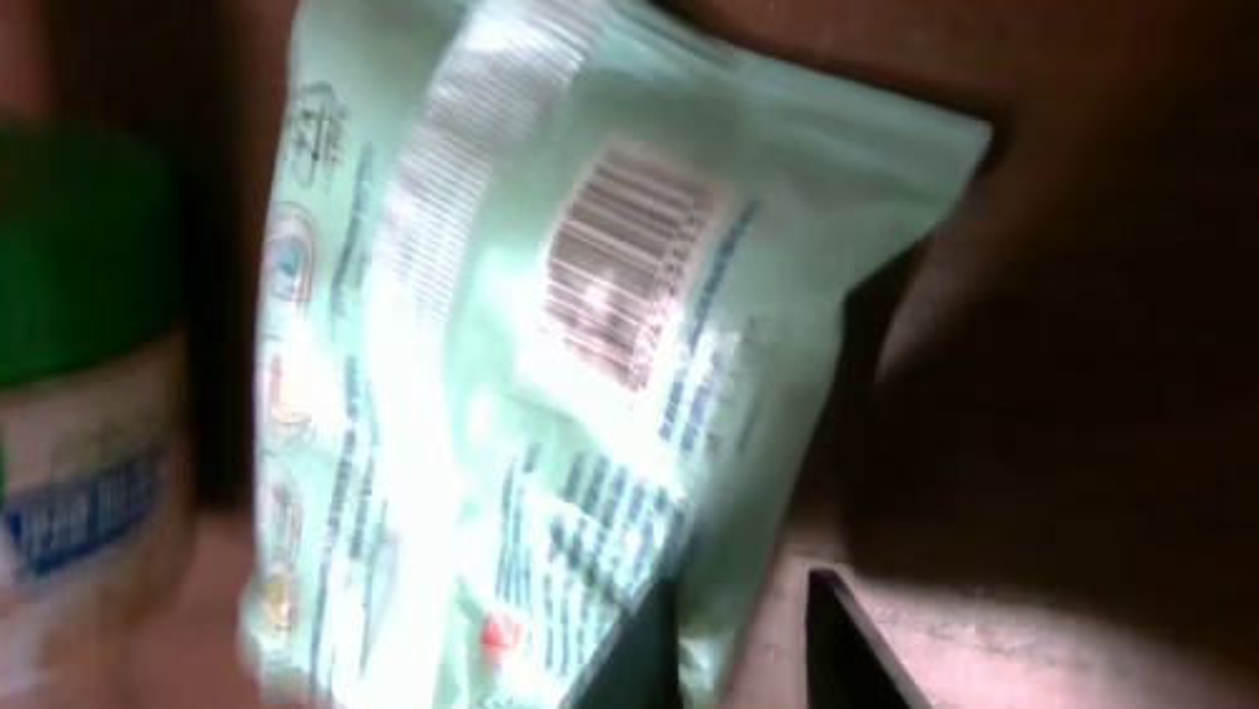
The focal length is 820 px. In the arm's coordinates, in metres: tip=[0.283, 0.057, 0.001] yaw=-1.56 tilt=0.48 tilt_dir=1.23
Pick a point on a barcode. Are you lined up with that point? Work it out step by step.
Barcode: at (629, 230)
Where the gripper would land: (737, 632)
Error right in the picture ≈ -0.007 m
Error up in the picture ≈ 0.048 m
Picture right, in the arm's axes = (cos(yaw), sin(yaw)) = (cos(-1.56), sin(-1.56)) = (0.011, -1.000)
Picture up, in the arm's axes = (-sin(yaw), cos(yaw)) = (1.000, 0.011)
Move = error right · picture right + error up · picture up = -0.007 · (0.011, -1.000) + 0.048 · (1.000, 0.011) = (0.048, 0.008) m
Goal = tip + move = (0.283, 0.057) + (0.048, 0.008) = (0.331, 0.065) m
Distance to move = √(0.048² + 0.008²) = 0.049 m
Lined up (within 0.02 m)? 0.049 ≥ 0.02, so no
